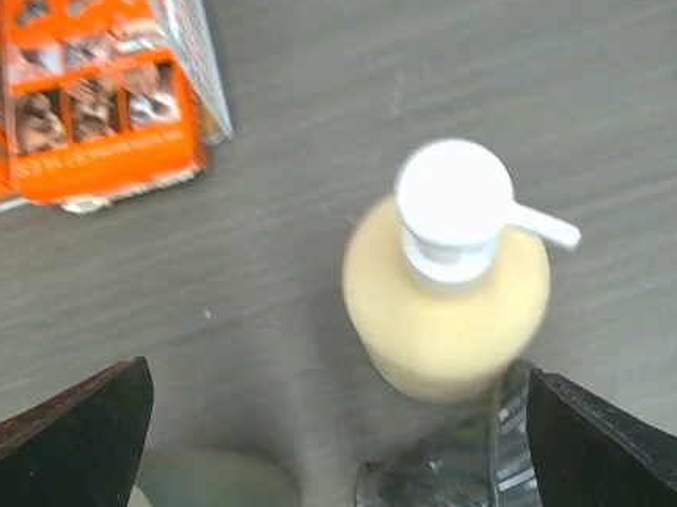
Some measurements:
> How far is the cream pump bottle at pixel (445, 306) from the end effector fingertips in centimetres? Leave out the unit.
8.9
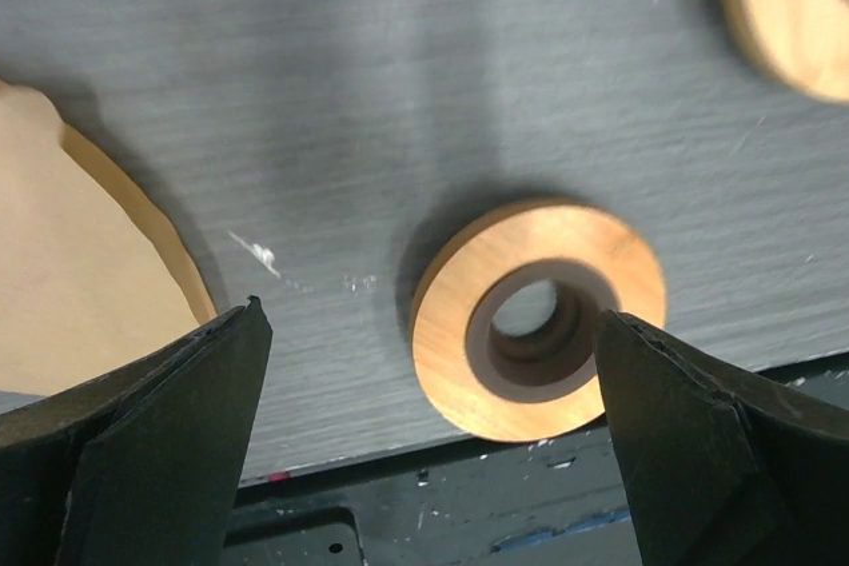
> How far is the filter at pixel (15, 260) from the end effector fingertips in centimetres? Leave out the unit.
13.4
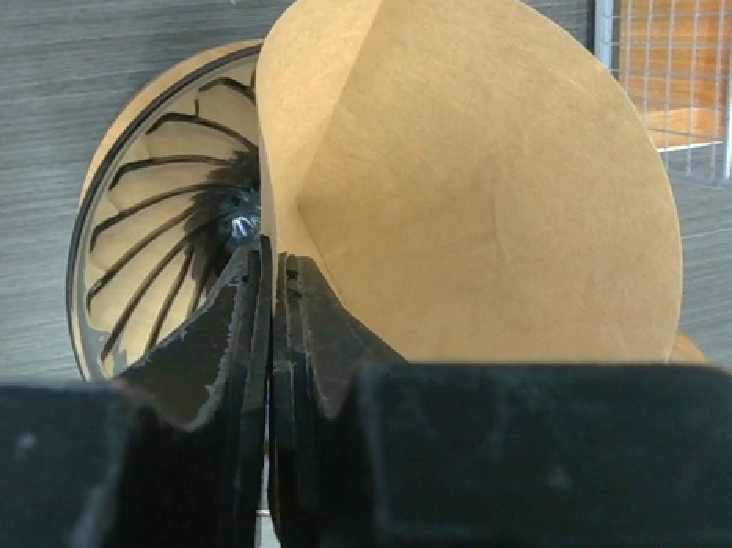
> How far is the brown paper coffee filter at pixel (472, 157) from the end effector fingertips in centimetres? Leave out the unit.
5.2
